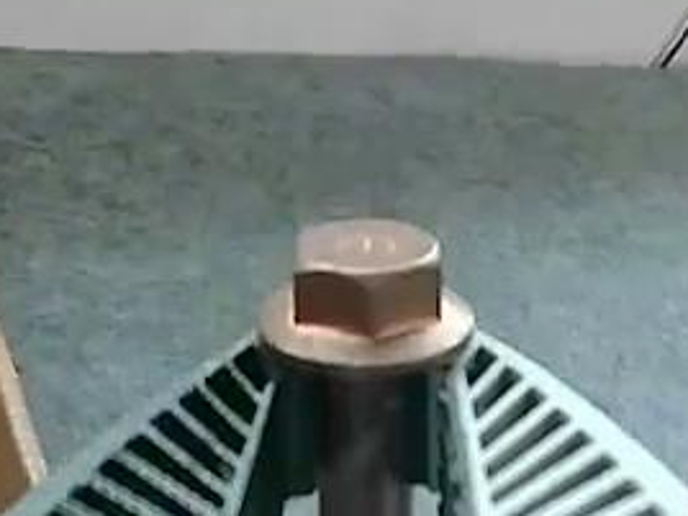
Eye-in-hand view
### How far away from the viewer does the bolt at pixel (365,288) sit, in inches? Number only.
4.2

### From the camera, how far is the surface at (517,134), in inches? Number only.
22.3

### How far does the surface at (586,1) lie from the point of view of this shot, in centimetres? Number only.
60.5

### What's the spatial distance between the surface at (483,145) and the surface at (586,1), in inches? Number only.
4.7

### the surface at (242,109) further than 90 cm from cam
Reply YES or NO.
NO

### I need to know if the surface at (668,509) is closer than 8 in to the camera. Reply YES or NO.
YES

